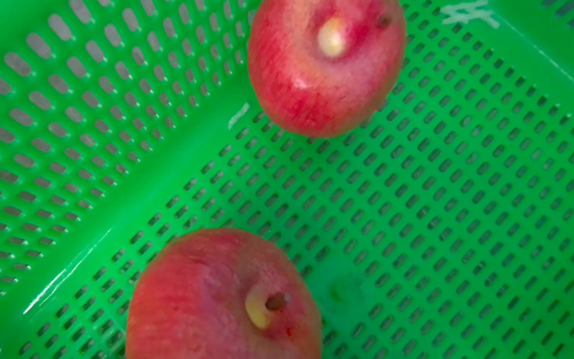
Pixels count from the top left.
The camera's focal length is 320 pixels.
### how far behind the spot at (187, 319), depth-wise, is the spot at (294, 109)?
48 mm

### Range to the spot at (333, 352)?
145 mm

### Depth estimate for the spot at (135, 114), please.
122 mm

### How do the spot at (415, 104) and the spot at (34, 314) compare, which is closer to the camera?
the spot at (34, 314)

